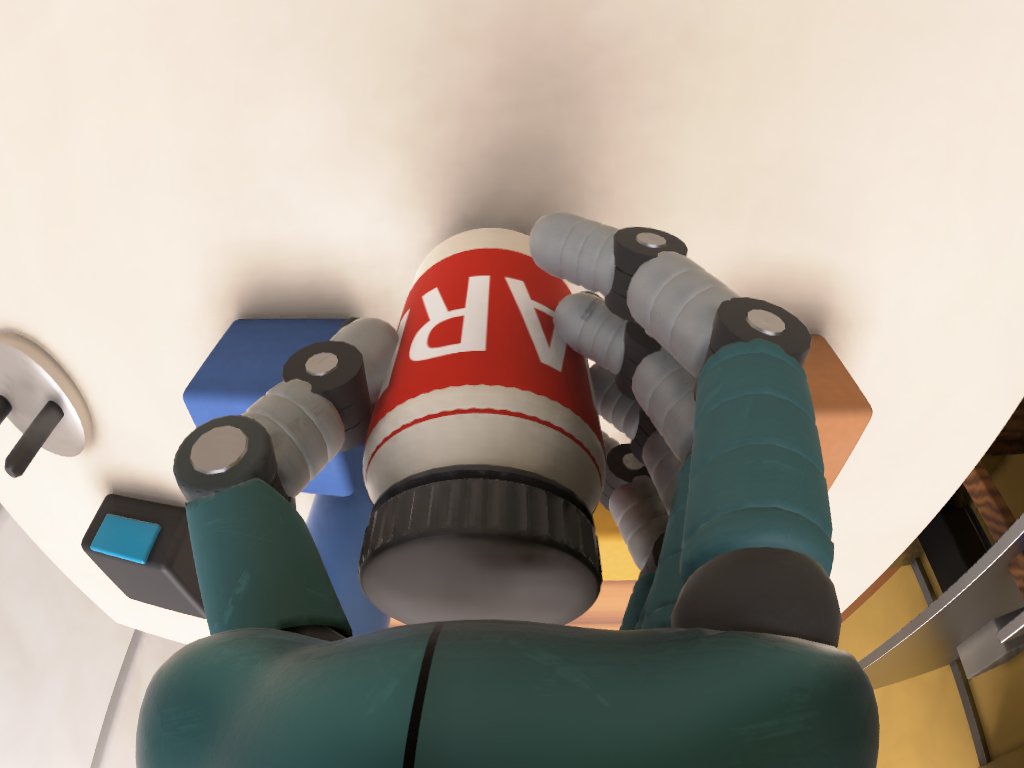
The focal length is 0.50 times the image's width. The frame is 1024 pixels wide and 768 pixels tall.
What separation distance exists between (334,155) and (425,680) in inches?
7.65

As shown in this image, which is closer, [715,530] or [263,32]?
[715,530]

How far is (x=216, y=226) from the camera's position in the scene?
19.6 cm

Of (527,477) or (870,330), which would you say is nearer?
(527,477)

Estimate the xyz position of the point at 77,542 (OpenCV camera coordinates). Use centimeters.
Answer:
(-48.4, 17.7, 41.0)

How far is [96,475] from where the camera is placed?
32.3 centimetres

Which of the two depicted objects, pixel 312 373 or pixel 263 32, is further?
pixel 263 32

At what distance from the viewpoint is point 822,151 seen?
170 millimetres

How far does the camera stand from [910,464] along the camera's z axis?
0.967 feet

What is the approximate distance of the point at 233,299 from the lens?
0.221 m

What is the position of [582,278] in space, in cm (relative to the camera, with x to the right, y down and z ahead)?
(1.5, -2.3, 11.0)

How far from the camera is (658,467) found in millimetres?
123

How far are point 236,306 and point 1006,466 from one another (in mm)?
2355

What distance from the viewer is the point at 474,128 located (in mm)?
174

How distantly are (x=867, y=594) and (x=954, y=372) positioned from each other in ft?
8.853

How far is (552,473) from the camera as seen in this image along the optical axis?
10.4 centimetres

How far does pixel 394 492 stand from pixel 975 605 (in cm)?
166.1

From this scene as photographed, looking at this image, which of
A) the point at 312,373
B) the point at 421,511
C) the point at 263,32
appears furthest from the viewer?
the point at 263,32

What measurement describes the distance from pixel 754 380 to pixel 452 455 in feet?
0.193

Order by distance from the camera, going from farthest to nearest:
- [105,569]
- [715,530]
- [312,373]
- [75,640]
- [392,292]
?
[75,640] → [105,569] → [392,292] → [312,373] → [715,530]

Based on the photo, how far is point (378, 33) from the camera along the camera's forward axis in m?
0.149

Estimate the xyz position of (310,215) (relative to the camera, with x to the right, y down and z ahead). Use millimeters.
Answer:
(-84, -70, 196)

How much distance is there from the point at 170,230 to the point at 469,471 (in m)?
0.202
